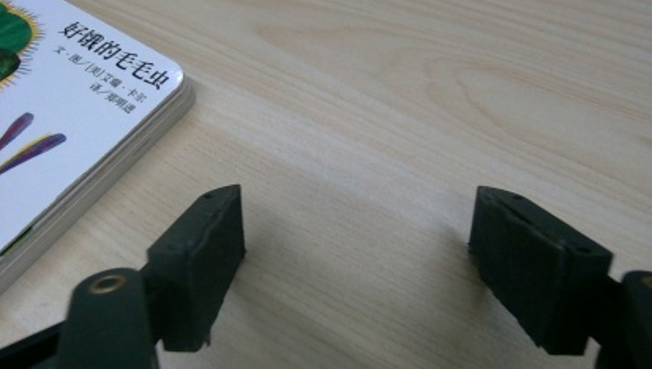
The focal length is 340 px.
I'm wondering how far the surface at (40, 128) is from the surface at (243, 126). No need to be exact.
Somewhere around 0.07 meters.
Find the distance between the surface at (289, 207) and the camera. No need to be exact.
Its depth is about 0.11 meters.
How far is the surface at (141, 177) from where the picture was taken? No need to be exact.
Close to 0.12 meters.
Looking at this photo, what's the depth of the surface at (619, 204)? No need to be exact.
It's roughly 0.11 meters from the lens.
Say which is nearer to the lens: the surface at (460, 144) or the surface at (509, 331).
I'd say the surface at (509, 331).
Depth of the surface at (243, 126) from the viewer? No need to be exact.
It's 0.13 meters away.
